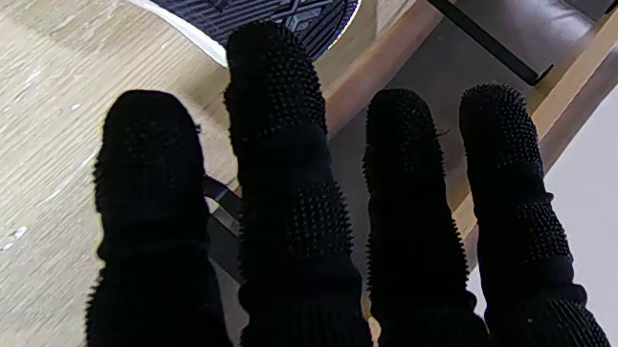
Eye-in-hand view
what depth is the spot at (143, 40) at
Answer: 23.9 centimeters
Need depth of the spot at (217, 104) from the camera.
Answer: 35.1 centimeters
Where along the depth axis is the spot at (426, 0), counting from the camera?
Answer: 49.4 centimeters
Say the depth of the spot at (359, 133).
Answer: 51.3 centimeters
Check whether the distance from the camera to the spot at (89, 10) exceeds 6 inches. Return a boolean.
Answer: true
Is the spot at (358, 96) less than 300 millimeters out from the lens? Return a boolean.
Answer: false
